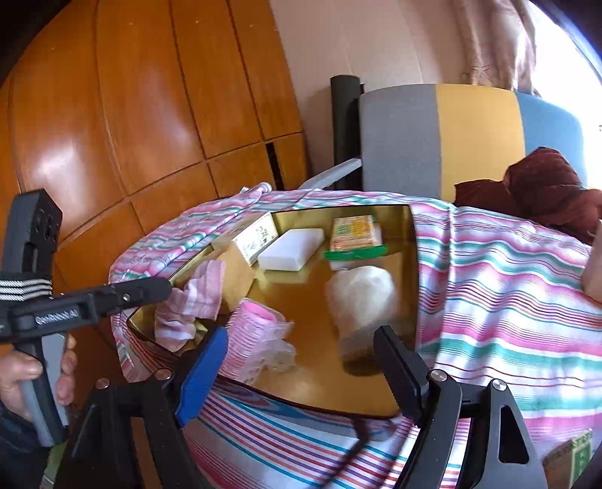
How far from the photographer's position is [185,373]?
72 mm

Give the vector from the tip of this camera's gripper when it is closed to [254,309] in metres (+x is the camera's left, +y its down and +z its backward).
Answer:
(0.032, -0.006, -0.023)

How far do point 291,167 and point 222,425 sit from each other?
1369 millimetres

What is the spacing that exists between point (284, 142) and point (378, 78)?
675 mm

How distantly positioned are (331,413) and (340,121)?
1.233m

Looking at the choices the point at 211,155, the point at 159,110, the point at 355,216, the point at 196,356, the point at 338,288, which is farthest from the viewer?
the point at 211,155

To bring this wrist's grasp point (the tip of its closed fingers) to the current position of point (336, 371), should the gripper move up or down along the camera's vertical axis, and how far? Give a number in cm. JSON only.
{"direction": "down", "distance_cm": 4.8}

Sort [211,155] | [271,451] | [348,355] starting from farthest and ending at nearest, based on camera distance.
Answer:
[211,155] → [348,355] → [271,451]

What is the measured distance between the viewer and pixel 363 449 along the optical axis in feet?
0.361

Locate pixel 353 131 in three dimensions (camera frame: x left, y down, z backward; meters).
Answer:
(-0.271, -0.677, -1.014)

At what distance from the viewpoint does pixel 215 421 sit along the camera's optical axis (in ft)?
0.480

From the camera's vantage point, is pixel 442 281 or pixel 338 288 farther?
pixel 442 281

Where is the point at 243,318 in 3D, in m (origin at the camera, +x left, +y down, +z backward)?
(0.037, 0.036, -0.147)

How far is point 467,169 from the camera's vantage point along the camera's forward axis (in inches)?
26.60

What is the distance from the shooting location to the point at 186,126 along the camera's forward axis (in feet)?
2.506

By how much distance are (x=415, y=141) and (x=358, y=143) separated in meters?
0.332

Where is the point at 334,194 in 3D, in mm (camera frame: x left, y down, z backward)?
(-82, -167, -534)

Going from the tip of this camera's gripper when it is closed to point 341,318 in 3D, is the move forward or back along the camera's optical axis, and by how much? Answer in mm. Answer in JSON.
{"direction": "forward", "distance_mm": 43}

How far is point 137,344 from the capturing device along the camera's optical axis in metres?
0.245

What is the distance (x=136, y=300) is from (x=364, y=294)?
0.167m

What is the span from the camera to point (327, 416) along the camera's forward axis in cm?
10.0

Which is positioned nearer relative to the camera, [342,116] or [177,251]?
[177,251]

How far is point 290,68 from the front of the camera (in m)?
1.102

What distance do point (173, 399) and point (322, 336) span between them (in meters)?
0.155

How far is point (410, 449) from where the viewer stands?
3.88 inches

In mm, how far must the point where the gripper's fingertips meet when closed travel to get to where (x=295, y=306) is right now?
114

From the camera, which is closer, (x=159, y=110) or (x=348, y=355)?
(x=348, y=355)
